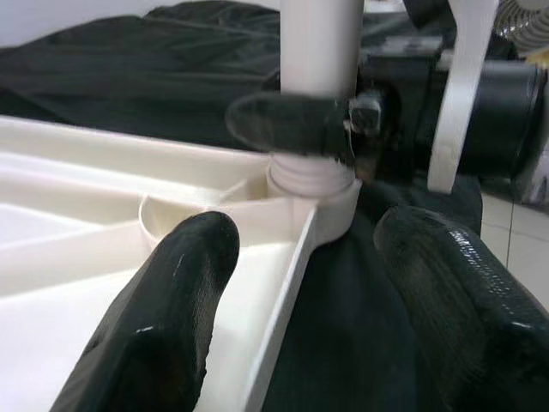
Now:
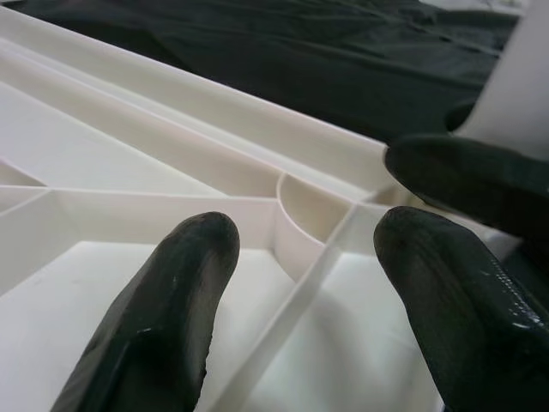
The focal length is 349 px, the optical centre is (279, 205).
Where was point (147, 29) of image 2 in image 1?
[12, 90]
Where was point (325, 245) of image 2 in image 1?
hidden
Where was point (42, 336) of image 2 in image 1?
out of view
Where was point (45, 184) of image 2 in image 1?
out of view
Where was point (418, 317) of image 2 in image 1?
on the gripper
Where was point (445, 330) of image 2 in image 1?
on the gripper
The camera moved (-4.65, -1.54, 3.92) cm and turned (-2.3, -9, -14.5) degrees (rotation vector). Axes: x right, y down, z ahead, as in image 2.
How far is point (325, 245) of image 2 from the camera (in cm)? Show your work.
In image 1: hidden, so can't triangulate
Depth by eye ~ 14.2 cm
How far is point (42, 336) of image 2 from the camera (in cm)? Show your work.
In image 1: out of view, so can't triangulate
Depth by eye ~ 12.0 cm
